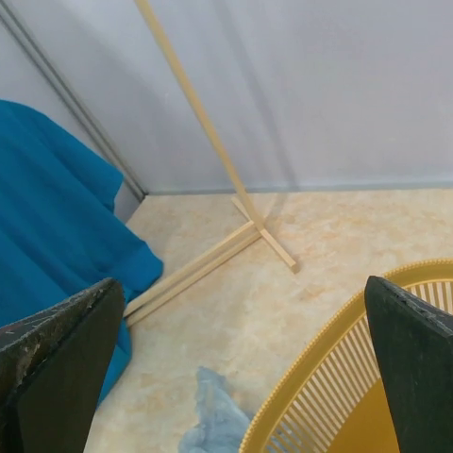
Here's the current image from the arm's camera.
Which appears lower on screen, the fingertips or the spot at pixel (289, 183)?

the fingertips

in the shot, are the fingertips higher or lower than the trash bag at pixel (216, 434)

higher

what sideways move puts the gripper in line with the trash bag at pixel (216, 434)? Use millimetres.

44 to the left

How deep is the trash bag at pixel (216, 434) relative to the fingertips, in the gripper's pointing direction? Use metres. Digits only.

0.055

